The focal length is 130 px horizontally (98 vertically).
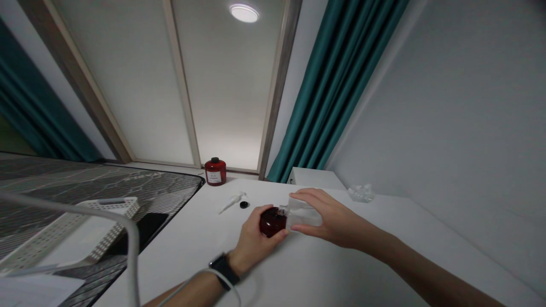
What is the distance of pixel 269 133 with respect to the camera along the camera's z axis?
1293mm

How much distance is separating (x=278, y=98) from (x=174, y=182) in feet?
3.534

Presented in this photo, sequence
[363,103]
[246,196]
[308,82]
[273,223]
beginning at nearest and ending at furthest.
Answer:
[273,223]
[246,196]
[308,82]
[363,103]

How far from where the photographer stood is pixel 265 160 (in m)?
1.517

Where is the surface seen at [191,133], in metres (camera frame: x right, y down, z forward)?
(-0.901, -0.331, 1.483)

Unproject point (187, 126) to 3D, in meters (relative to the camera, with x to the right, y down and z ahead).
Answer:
(-0.908, -0.416, 1.426)

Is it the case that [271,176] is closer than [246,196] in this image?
No

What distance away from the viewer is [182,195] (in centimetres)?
69.2

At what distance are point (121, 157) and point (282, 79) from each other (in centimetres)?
223.9

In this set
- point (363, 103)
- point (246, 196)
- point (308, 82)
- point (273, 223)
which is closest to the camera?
point (273, 223)

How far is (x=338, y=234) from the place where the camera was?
203mm

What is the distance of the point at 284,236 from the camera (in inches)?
9.88

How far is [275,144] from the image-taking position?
131.8cm

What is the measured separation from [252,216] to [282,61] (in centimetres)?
122.4

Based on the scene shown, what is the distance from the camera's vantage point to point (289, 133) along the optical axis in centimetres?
116.2

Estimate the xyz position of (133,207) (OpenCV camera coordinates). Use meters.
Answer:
(-0.574, 0.286, 0.555)

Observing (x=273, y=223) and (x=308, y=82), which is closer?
(x=273, y=223)

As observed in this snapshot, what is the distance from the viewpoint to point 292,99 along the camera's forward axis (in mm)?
1019

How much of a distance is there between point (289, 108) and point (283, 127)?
20.3cm

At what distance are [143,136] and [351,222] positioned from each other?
220.4 cm

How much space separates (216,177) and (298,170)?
856mm

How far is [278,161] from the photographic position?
4.487 ft
